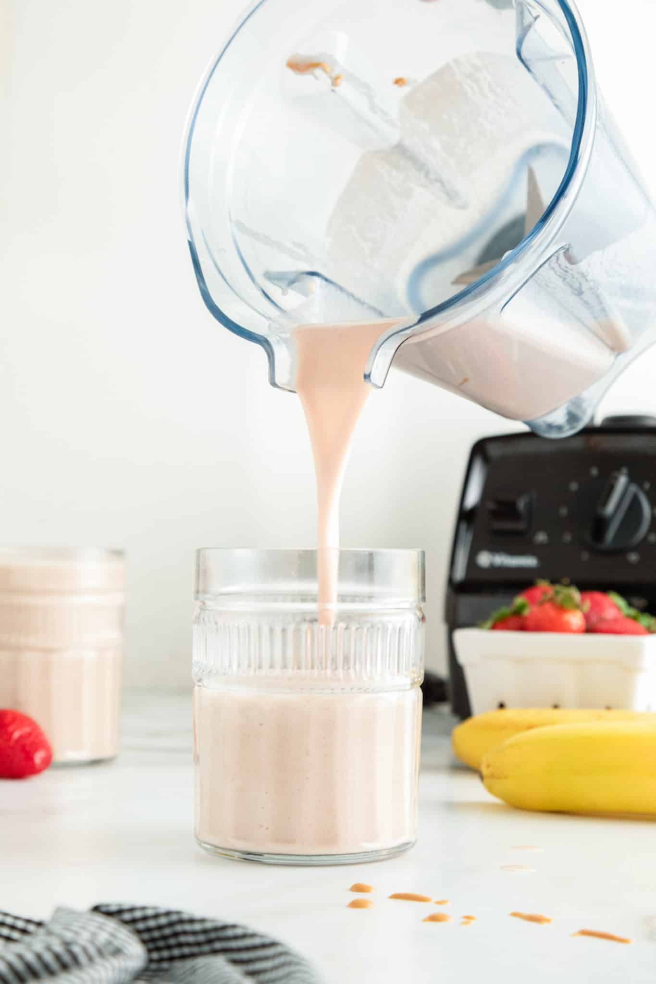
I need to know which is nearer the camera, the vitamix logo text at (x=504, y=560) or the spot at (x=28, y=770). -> The spot at (x=28, y=770) is closer.
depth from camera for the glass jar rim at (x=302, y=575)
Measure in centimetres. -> Roughly 61.6cm.
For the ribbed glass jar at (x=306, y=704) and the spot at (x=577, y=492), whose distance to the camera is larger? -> The spot at (x=577, y=492) is deeper.
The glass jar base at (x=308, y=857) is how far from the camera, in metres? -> The glass jar base at (x=308, y=857) sits about 0.609m away.
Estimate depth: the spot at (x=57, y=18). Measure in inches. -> Around 45.6in.
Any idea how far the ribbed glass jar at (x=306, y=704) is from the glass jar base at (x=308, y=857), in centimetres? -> About 5.4cm apart.
